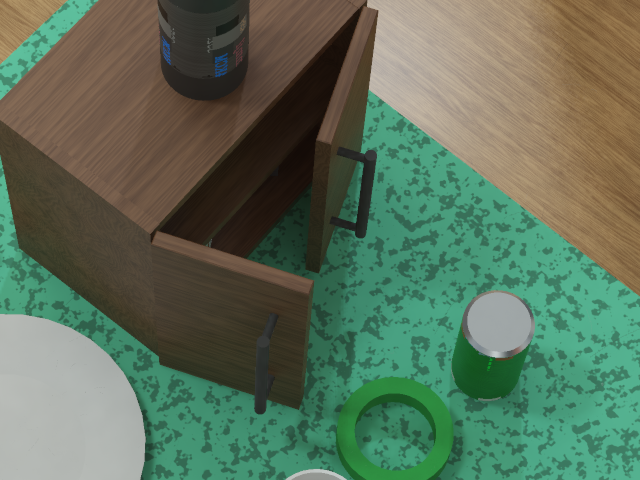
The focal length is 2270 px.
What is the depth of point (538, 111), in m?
3.088
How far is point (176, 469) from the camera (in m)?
2.108
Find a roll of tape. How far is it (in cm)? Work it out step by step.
Pixel: (403, 395)
Opposite edges: (337, 428), (452, 428)
Size in pixels = 452 − 337 = 115 px
Real size ≈ 10.7 cm
Depth = focal length × real size / size in pixels = 2270 × 10.7 / 115 = 211.2 cm
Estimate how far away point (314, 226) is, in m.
2.097
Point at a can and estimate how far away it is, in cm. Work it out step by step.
Pixel: (492, 345)
Opposite edges: (458, 334), (525, 356)
Size in pixels = √((525 − 458)² + (356 − 334)²) = 71 px
Real size ≈ 6.3 cm
Depth = focal length × real size / size in pixels = 2270 × 6.3 / 71 = 201.4 cm
